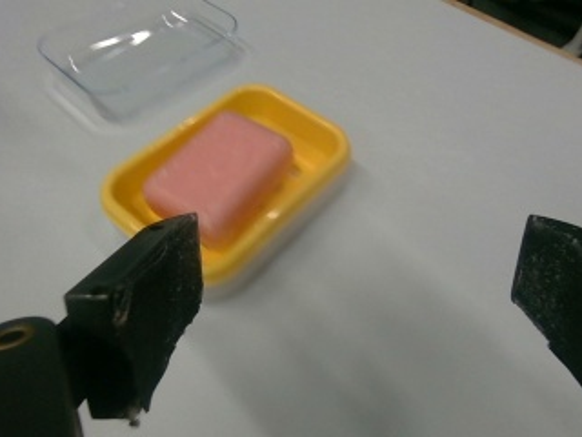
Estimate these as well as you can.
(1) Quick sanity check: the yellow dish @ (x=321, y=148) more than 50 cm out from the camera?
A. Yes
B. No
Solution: B
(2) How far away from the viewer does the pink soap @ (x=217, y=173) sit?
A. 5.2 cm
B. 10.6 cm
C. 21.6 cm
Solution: C
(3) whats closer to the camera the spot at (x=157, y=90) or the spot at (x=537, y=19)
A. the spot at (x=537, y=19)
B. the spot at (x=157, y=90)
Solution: B
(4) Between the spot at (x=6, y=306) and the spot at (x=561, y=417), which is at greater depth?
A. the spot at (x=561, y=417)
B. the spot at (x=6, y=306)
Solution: B
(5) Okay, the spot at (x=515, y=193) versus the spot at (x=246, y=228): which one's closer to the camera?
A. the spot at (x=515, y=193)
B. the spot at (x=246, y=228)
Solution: B
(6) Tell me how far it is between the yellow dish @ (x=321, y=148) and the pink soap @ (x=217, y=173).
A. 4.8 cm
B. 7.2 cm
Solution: B
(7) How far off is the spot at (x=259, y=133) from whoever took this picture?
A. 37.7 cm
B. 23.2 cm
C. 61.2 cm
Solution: B
